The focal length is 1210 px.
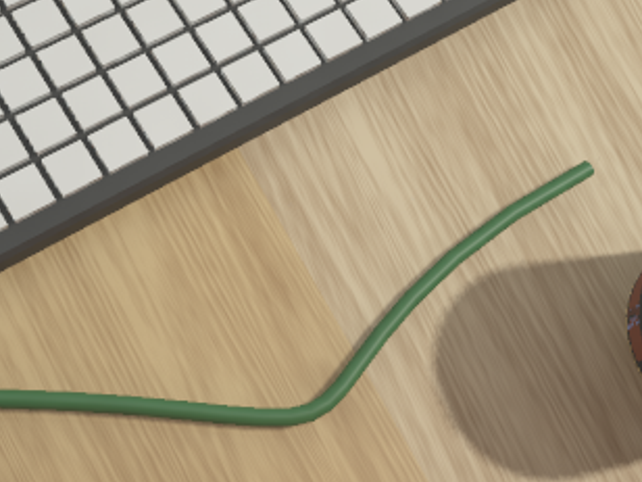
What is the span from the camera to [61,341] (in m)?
0.42

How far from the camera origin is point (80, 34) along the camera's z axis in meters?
0.45

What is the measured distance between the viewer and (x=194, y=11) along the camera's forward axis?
45.6 centimetres

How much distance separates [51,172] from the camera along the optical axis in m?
0.42

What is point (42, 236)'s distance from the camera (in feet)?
1.38

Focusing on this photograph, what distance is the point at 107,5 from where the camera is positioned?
0.45 metres
